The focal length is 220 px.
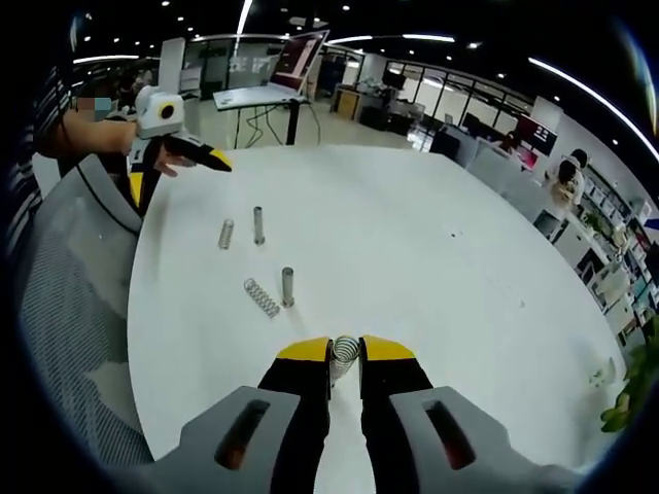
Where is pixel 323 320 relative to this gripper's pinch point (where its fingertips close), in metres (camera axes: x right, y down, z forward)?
(-0.020, 0.025, 0.112)

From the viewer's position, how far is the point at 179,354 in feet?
0.534

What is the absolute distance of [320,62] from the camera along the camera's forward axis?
4.186 metres

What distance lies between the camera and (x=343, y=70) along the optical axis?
14.138 feet

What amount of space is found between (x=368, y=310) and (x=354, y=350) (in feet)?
0.489

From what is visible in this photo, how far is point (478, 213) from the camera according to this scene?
56.2 cm

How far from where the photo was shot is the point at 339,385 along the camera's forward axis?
0.184 meters

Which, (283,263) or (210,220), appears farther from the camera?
(210,220)

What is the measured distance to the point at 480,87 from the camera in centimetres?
347.5

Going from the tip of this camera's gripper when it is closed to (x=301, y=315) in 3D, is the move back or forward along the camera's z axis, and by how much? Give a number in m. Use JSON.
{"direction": "forward", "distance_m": 0.111}

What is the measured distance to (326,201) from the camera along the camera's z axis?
426 millimetres

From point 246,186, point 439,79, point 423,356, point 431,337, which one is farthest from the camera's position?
point 439,79

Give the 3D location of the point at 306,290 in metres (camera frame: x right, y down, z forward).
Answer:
(-0.039, 0.057, 0.263)

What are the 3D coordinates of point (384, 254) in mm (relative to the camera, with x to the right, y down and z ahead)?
(73, 16, 341)

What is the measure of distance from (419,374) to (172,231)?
15.01 inches

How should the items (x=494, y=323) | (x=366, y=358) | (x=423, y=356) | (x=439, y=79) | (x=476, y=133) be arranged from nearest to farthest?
(x=366, y=358), (x=423, y=356), (x=494, y=323), (x=476, y=133), (x=439, y=79)

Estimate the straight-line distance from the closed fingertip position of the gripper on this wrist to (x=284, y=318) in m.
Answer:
0.124

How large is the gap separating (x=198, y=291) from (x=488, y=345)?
1.319ft

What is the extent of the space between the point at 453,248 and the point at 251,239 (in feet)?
1.212

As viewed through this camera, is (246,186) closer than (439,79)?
Yes

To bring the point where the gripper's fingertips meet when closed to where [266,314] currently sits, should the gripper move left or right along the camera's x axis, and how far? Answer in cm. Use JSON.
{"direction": "left", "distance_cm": 8.5}

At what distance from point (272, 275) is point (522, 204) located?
106.8 cm

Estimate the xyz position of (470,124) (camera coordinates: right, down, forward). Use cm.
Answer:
(297.1, -271.6, 371.9)

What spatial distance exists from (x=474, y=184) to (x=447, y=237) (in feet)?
1.813

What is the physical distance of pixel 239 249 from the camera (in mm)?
289

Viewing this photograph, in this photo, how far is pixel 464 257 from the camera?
380mm

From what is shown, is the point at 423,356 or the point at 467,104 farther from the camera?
the point at 467,104
